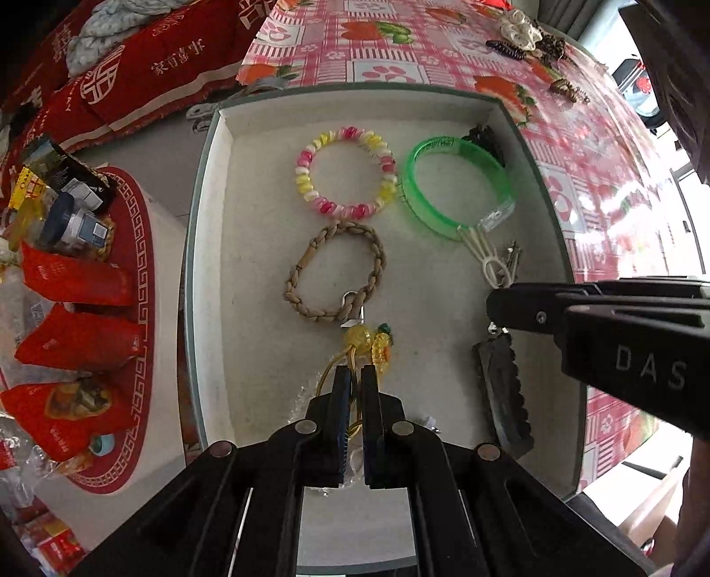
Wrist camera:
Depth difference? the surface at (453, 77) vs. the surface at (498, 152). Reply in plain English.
Around 33 mm deeper.
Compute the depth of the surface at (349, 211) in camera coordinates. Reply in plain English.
I'd say 149 mm.
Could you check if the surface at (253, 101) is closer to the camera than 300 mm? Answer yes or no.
yes
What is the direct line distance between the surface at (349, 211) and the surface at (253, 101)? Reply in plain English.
I'd say 106 mm.
